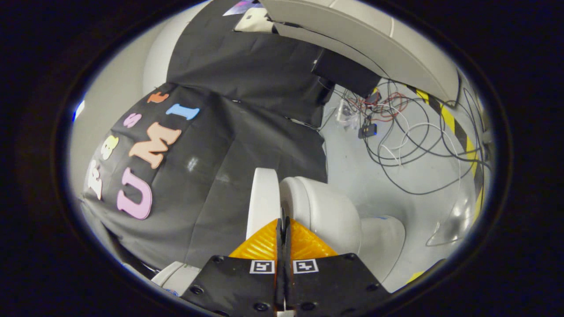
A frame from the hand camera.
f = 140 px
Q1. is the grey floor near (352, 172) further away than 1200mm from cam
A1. No.

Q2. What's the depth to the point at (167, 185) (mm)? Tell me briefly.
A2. The distance between the lens and the point at (167, 185) is 606mm.

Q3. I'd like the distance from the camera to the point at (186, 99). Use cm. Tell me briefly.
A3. In this image, the depth of the point at (186, 99) is roughly 98.8cm.

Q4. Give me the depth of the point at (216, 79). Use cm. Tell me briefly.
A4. The camera sees the point at (216, 79) at a depth of 102.6cm.

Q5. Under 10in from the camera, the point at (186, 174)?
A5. No.

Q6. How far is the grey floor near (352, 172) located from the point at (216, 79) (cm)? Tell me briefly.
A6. The estimated distance from the point at (216, 79) to the grey floor near (352, 172) is 144.2cm.

